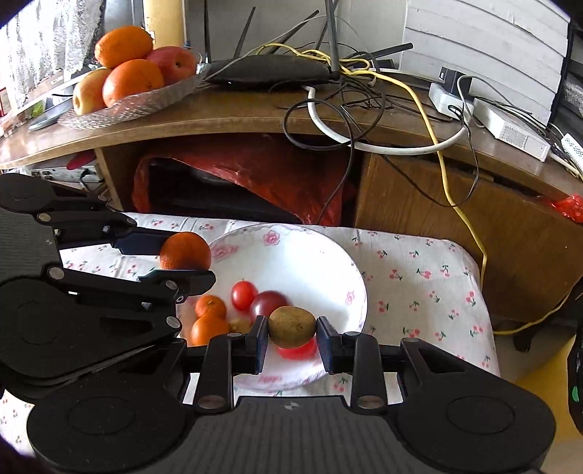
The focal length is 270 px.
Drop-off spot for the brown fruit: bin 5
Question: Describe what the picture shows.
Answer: A black gripper reaches over a white plate of round fruits on a table with a patterned white cloth, with a wooden shelf holding cables, electronics and a basket of fruit behind it.

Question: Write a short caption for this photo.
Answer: A black gripper hovers over a plate of colourful fruit.

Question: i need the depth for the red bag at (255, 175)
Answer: About 35.5 cm

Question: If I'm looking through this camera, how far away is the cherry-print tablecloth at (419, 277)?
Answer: About 27.7 cm

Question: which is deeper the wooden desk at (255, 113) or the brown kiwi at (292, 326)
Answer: The wooden desk

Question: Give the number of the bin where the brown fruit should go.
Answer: The brown fruit should go in bin 5.

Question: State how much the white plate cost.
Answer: Can't tell from the photo.

